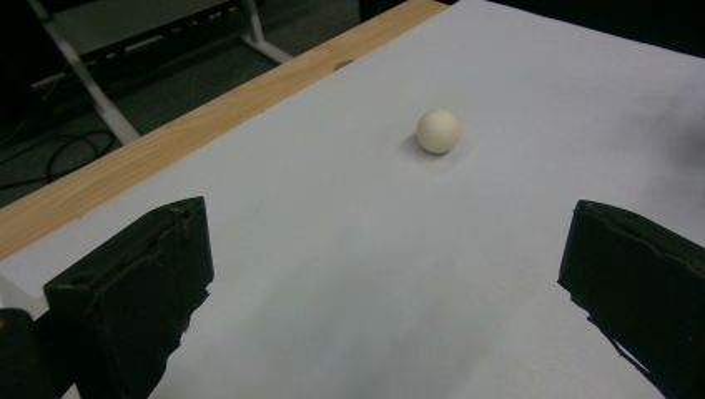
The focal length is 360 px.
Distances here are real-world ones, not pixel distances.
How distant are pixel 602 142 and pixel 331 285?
29.0 centimetres

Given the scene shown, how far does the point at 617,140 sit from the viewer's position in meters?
0.34

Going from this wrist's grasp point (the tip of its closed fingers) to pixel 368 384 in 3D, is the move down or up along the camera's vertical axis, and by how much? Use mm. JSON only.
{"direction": "down", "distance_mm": 103}

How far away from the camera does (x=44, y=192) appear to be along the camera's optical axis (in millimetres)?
365

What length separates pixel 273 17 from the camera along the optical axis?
2.04 m

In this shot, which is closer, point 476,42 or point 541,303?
point 541,303

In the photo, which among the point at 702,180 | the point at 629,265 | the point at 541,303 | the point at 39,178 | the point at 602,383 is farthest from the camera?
the point at 39,178

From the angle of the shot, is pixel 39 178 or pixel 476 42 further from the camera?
pixel 39 178

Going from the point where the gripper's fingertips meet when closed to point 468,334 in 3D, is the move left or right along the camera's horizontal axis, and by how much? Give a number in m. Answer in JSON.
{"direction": "right", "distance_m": 0.064}

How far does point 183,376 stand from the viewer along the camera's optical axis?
222 millimetres

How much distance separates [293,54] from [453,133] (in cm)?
162.8

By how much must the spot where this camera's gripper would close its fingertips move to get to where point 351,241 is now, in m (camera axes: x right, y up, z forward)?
(-0.010, -0.025, 0.168)

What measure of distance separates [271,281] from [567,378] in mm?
198

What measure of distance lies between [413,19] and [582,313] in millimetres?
499

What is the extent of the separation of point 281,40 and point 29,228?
5.719ft

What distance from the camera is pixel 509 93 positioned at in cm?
39.7

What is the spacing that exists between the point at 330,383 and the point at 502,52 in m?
0.43

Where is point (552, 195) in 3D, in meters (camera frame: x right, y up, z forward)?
(0.168, 0.004, 0.301)

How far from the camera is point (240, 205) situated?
12.26 inches

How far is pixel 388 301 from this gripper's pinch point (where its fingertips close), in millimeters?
149

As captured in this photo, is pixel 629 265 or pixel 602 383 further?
pixel 602 383

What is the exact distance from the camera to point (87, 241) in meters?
0.29

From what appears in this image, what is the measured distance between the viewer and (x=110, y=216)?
1.019ft

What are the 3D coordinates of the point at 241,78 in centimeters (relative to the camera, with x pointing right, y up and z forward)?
(-50.3, 55.0, 163.7)

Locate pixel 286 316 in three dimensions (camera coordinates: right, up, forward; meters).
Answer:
(-0.045, -0.079, 0.245)

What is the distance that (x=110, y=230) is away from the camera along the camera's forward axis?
301 millimetres

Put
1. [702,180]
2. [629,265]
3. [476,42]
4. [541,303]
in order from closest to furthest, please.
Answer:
[629,265] < [541,303] < [702,180] < [476,42]
